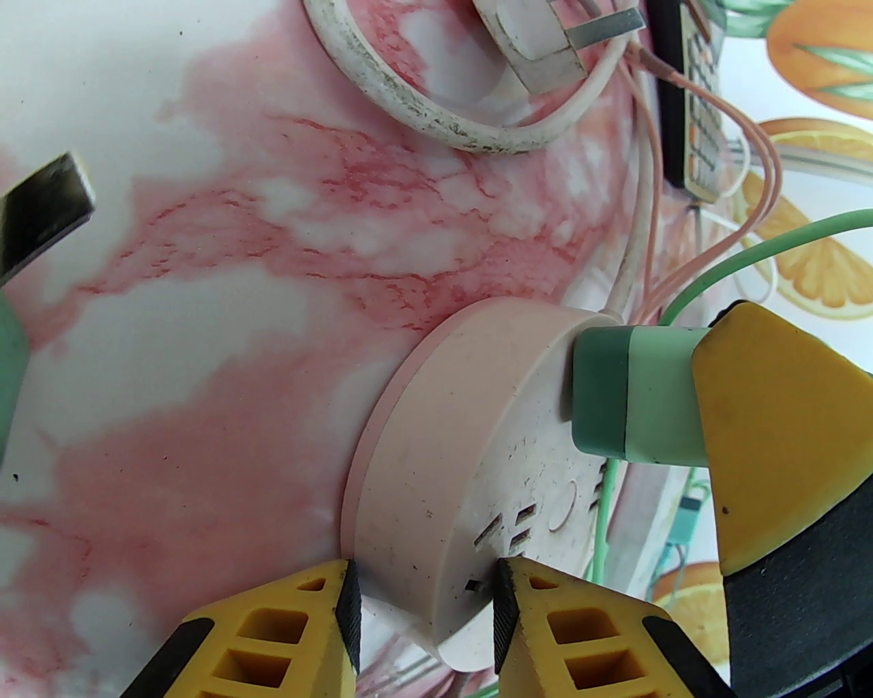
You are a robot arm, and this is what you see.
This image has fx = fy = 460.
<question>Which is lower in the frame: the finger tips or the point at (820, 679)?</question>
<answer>the point at (820, 679)</answer>
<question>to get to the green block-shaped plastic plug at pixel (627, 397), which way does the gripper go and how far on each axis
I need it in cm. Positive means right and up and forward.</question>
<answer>[4.6, 3.5, 0.9]</answer>
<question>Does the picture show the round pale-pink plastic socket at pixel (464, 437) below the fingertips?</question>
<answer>no</answer>
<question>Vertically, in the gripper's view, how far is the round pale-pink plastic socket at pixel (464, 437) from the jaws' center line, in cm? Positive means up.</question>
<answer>3.2</answer>
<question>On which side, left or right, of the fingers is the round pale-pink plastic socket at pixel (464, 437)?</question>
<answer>right</answer>
